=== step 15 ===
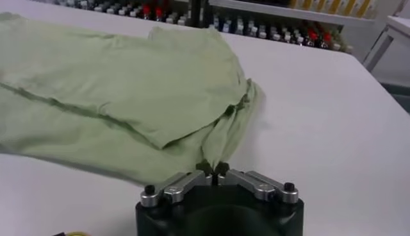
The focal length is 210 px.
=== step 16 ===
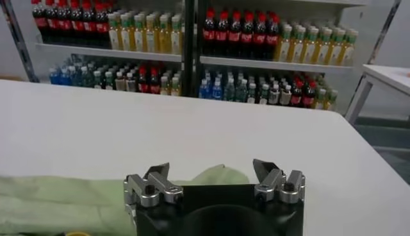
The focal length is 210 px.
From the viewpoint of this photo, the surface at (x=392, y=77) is 0.879 meters away.
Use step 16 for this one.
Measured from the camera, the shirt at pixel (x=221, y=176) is 0.324 meters away.
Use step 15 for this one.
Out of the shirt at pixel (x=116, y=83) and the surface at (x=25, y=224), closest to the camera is the surface at (x=25, y=224).
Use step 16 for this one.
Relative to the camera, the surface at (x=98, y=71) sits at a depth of 1.338 meters.
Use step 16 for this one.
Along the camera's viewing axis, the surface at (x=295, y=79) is 1.343 meters out.
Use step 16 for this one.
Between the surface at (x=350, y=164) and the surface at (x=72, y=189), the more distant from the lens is the surface at (x=350, y=164).
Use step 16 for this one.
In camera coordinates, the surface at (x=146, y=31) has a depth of 1.206 meters.
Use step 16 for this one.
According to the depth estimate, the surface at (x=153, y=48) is 1.240 meters from the camera.
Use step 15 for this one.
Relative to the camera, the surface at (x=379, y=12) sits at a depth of 1.073 meters.
